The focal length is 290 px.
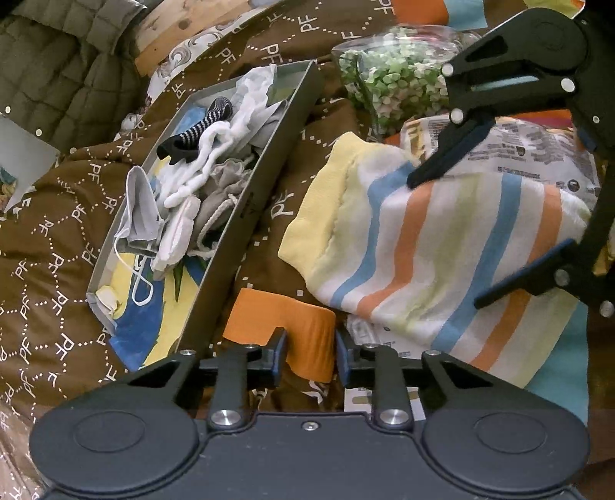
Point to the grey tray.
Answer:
(246, 215)

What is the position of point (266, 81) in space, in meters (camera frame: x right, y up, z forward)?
(-0.049, 0.206, 0.270)

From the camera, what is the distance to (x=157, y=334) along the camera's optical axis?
0.858ft

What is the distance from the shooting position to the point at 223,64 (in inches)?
15.08

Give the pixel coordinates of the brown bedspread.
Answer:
[69, 239]

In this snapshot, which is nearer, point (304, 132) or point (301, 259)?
point (301, 259)

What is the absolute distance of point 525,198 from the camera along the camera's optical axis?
0.106 meters

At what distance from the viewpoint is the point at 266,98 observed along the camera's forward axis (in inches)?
9.82

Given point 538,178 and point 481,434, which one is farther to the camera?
point 538,178

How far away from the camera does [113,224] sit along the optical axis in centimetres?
35.2

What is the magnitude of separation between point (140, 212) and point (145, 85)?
529mm

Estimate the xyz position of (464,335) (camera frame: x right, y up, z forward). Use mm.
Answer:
(75, -34, 124)

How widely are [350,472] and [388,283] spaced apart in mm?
121

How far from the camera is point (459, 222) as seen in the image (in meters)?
0.133

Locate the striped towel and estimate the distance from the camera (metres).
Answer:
[442,246], 0.141 metres

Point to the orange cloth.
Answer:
[284, 323]

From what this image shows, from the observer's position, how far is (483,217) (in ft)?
0.406

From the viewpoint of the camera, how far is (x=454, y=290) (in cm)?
14.0

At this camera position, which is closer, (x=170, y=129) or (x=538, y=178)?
(x=538, y=178)

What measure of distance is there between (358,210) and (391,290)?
0.051 m

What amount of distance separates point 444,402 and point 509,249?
0.312 ft
